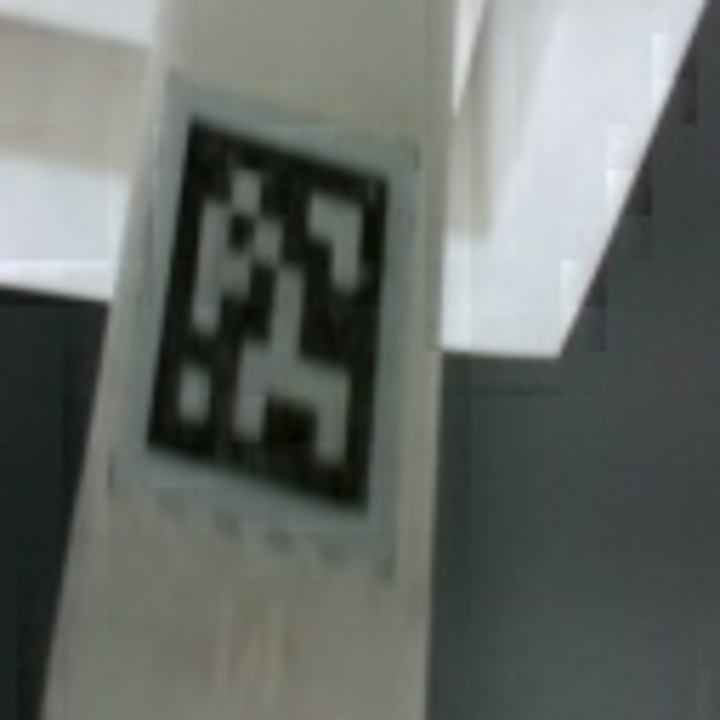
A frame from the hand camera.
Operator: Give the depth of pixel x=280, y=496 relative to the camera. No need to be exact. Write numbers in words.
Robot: eight centimetres
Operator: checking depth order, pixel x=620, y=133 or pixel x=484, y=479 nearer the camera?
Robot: pixel x=620, y=133
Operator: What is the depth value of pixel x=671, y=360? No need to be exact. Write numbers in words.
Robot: twenty-two centimetres
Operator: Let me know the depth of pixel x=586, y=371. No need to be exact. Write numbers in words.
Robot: twenty-two centimetres
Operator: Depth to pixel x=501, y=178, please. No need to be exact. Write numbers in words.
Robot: fifteen centimetres
